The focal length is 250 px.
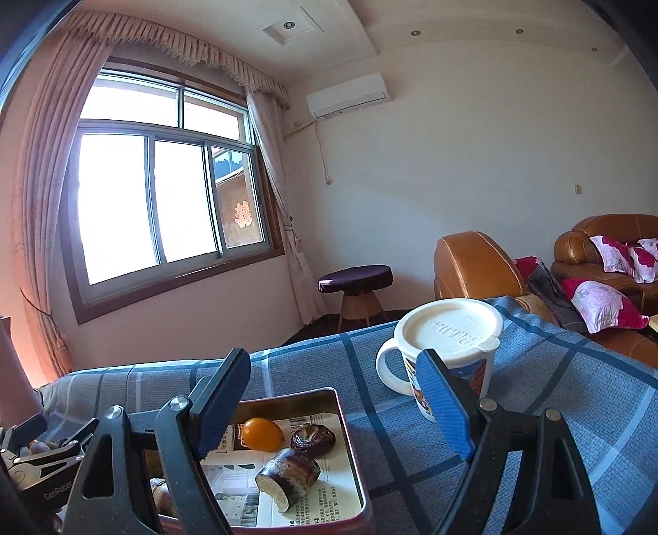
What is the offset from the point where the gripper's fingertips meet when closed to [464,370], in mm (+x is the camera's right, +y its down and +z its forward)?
(100, 30, 37)

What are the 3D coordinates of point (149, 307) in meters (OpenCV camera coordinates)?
(-0.979, 0.130, 1.098)

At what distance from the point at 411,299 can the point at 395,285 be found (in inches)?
8.01

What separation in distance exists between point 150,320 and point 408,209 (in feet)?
7.09

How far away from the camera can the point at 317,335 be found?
2250 mm

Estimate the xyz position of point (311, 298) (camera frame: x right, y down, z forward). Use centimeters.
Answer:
(-19.8, 15.0, 243.1)

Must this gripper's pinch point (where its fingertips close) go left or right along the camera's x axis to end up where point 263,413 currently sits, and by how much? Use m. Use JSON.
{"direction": "left", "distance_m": 0.073}

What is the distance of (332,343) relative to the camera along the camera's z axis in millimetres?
309

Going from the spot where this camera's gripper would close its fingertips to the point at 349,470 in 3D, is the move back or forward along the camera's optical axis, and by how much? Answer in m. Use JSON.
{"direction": "forward", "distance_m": 0.043}

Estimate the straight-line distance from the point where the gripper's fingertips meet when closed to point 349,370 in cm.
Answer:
16.5

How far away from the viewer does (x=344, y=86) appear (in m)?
1.91

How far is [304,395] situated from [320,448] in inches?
2.36

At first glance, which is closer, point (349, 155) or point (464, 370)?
point (464, 370)

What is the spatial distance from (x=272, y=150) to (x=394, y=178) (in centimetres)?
114.9

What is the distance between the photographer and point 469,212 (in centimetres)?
195.9

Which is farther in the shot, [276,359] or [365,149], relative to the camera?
[365,149]

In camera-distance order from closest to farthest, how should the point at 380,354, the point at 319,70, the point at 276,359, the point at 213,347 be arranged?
the point at 380,354 → the point at 276,359 → the point at 213,347 → the point at 319,70

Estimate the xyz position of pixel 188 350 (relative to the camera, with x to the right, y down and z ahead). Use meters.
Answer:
(-0.855, 0.399, 1.306)

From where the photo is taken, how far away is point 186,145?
1.44 m

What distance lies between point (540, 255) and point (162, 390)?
2701 millimetres

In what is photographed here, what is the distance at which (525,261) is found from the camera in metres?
1.41

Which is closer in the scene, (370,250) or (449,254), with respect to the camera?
(449,254)

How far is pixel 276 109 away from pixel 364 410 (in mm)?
2809

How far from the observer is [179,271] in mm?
1371

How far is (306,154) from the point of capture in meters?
2.35

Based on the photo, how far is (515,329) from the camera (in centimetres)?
23.5

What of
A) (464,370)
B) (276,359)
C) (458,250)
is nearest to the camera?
(464,370)
